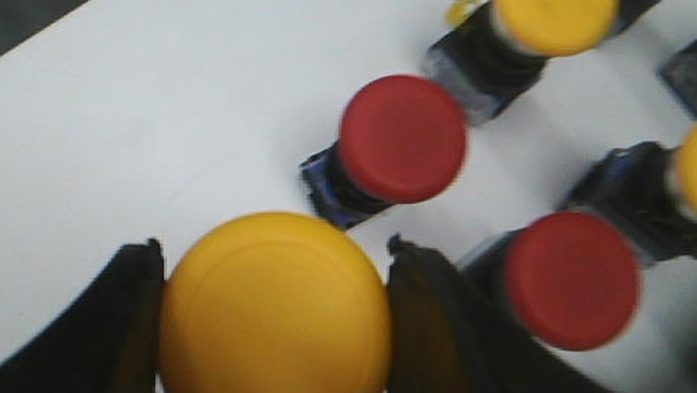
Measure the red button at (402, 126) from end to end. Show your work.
Actual span: about 3.7 cm
Opposite edges: (402, 75), (402, 203)
Apparent span = 203 - 75 = 128 px
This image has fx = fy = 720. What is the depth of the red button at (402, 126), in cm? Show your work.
Depth = focal length * actual span / apparent span = 720 * 3.7 / 128 = 20.8 cm
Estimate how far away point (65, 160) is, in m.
0.269
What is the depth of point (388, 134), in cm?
20.4
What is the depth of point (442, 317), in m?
0.098
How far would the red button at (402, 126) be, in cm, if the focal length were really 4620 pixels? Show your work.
Depth = focal length * actual span / apparent span = 4620 * 3.7 / 128 = 133.5 cm
